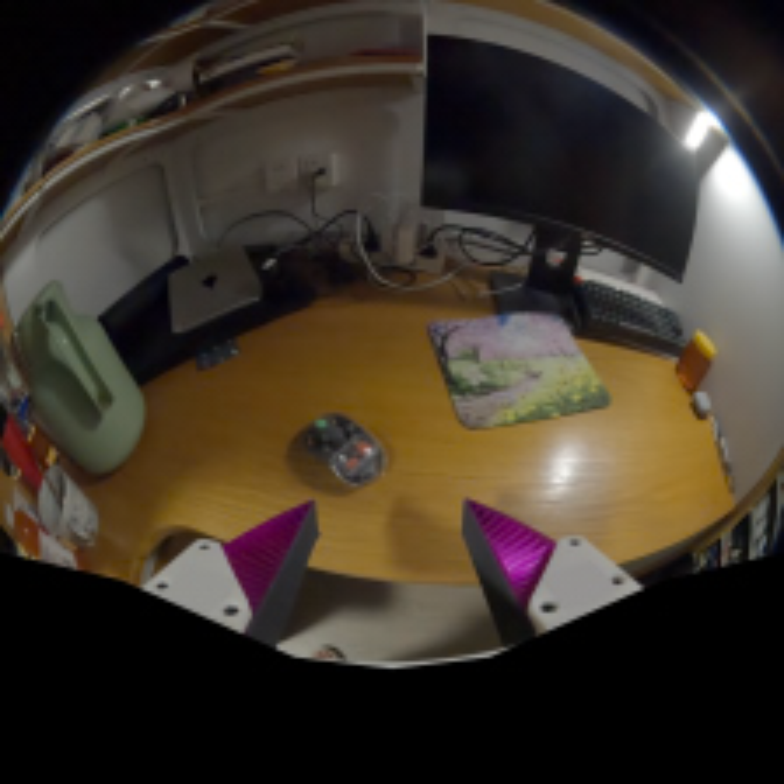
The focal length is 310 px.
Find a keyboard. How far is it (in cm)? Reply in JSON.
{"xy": [610, 313], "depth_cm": 46.6}
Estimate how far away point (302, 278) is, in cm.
55.1
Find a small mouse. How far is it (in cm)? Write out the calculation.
Position in the image: (358, 460)
Endpoints: (317, 421), (377, 475)
Size in pixels = √((377 − 317)² + (475 − 421)²) = 81 px
Physical size ≈ 8.6 cm
Depth = focal length × physical size / size in pixels = 310 × 8.6 / 81 = 32.9 cm
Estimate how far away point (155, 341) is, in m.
0.414
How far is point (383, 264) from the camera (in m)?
0.613
